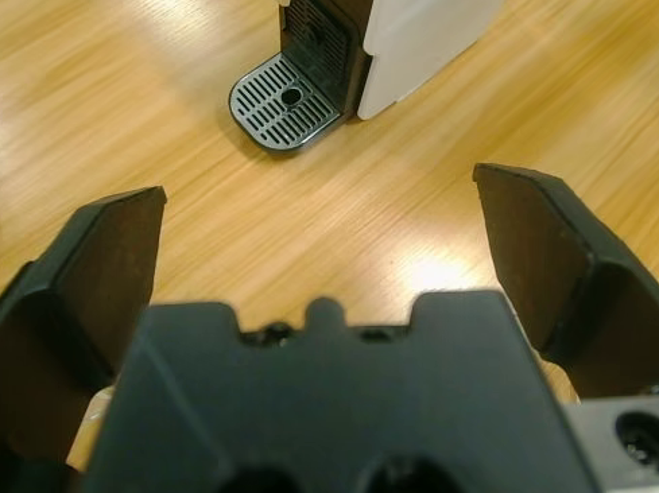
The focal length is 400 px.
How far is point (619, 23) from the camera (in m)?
0.440
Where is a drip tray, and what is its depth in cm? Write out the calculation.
Position in the image: (275, 103)
Edge pixels: (247, 75), (311, 139)
Span in pixels = √((311 − 247)² + (139 − 75)²) = 91 px
Physical span ≈ 8.3 cm
Depth = focal length × physical span / span in pixels = 400 × 8.3 / 91 = 36.5 cm
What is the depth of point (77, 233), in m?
0.085
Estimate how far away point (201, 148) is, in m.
0.361
